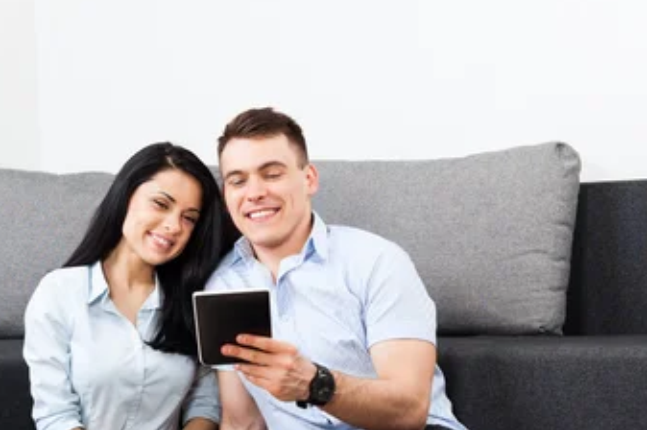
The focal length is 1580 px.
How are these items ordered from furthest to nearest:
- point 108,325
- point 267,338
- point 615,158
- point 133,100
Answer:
point 133,100, point 615,158, point 108,325, point 267,338

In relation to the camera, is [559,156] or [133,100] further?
[133,100]

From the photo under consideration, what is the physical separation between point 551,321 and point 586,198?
36 centimetres

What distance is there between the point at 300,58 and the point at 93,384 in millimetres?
1543

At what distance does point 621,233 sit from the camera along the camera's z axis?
3.51 metres

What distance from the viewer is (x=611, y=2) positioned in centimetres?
382

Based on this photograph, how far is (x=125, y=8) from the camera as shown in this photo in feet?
15.1

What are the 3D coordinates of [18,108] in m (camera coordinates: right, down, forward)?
(-0.91, -0.32, 4.68)

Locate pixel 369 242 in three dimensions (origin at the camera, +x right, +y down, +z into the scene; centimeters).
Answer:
(8, 5, 288)

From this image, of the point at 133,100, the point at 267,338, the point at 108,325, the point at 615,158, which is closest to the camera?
the point at 267,338

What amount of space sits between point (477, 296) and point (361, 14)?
1083 millimetres

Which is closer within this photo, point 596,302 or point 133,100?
point 596,302

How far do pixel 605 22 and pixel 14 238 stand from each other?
152 centimetres

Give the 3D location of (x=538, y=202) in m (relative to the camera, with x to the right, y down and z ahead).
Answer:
(0.46, -0.03, 3.43)

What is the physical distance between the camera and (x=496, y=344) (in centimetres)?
308

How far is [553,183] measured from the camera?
3.46 metres

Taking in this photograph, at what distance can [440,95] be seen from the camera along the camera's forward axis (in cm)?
405

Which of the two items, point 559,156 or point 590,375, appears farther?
point 559,156

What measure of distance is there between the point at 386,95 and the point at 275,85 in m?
0.35

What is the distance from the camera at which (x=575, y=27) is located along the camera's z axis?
3865 mm

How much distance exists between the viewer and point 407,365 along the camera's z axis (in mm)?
2693

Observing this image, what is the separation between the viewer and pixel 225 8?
441 centimetres

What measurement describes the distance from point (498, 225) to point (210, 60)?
1.30 metres
